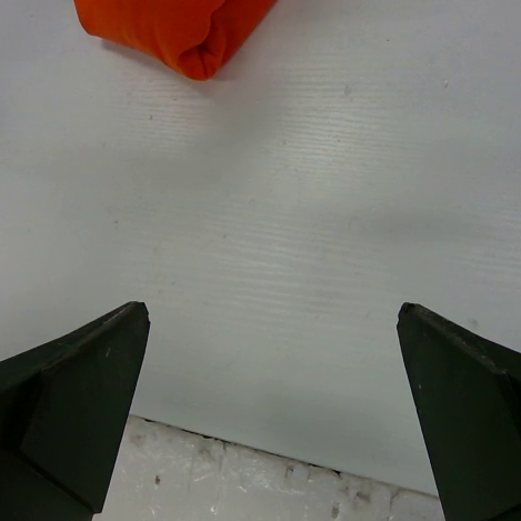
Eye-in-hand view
Question: How far to the left or right of where the gripper is pointing is the orange cloth at x=189, y=27?
[1] left by 45 mm [2] right by 45 mm
Answer: [1]

Question: Compute the distance along the gripper's forward axis from the finger tips to the orange cloth at x=189, y=27.
[1] 239 mm [2] 162 mm
Answer: [2]

